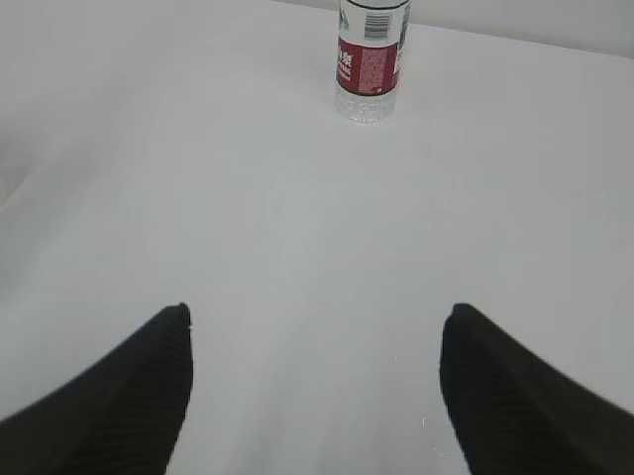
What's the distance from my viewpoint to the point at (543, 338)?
0.36 metres

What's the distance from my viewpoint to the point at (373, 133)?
0.50 metres

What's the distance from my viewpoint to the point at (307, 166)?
0.47 metres

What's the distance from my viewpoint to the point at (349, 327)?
0.37 metres

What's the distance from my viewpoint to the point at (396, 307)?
0.38 metres

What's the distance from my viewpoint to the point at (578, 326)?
0.37 metres

